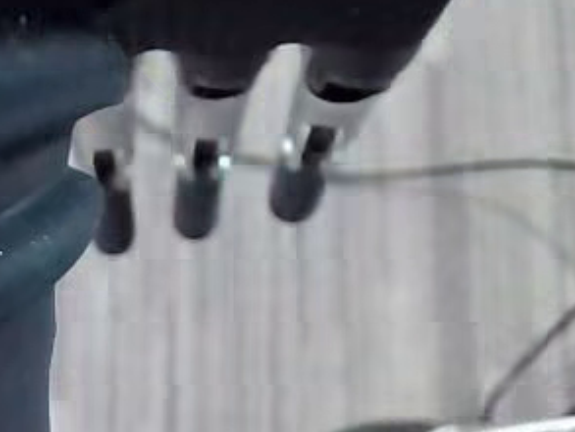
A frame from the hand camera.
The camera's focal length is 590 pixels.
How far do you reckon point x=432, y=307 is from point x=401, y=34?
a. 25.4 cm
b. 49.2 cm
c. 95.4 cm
b

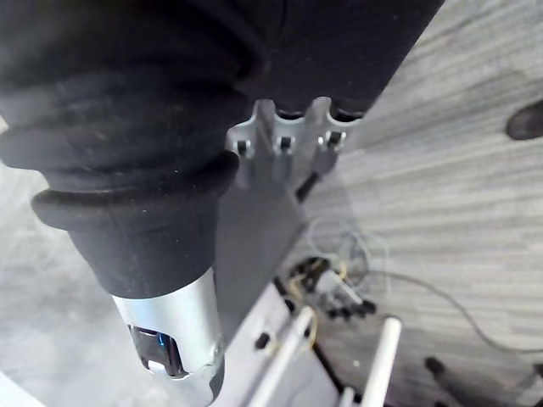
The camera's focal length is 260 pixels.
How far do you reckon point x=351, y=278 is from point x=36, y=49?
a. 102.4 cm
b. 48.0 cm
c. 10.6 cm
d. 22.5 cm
a

